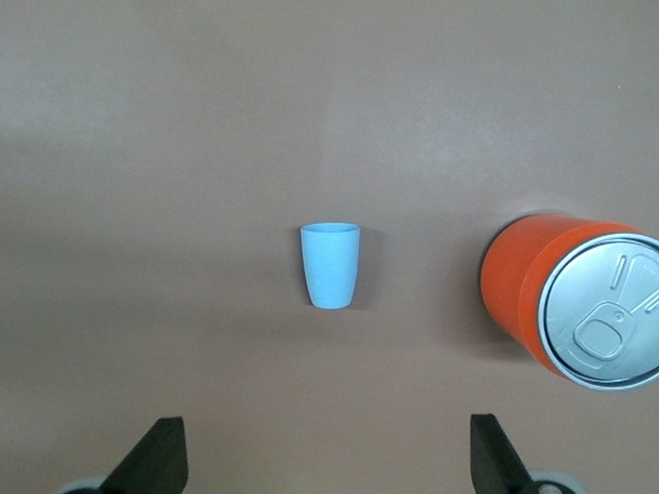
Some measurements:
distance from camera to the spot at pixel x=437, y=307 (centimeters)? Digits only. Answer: 68.7
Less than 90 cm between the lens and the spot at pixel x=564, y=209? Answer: yes
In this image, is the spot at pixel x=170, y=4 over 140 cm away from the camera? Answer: no
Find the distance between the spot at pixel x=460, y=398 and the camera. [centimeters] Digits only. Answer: 70.1
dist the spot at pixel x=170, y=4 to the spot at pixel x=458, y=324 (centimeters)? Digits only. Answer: 59.2
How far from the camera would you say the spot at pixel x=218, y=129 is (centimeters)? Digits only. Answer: 67.7
